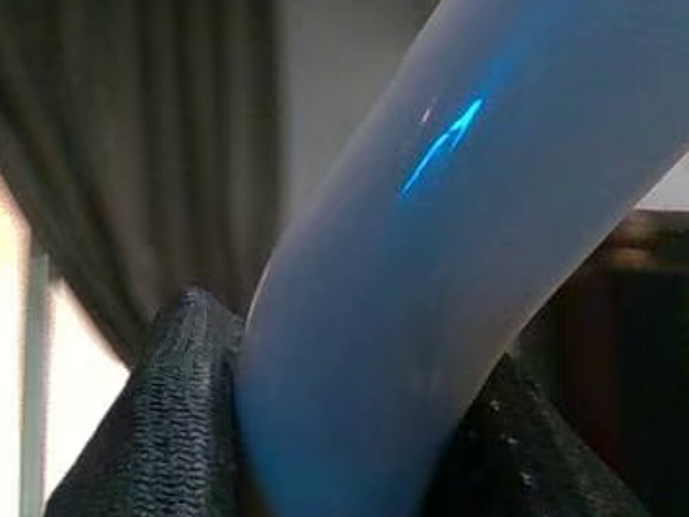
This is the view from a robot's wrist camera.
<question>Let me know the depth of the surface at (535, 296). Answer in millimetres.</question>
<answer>71 millimetres</answer>
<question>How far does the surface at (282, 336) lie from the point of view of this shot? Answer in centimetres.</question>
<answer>6.8 centimetres</answer>
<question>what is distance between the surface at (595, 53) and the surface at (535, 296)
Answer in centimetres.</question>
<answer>2.1 centimetres</answer>
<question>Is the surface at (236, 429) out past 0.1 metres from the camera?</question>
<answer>no</answer>
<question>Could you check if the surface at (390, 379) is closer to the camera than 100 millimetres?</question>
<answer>yes</answer>
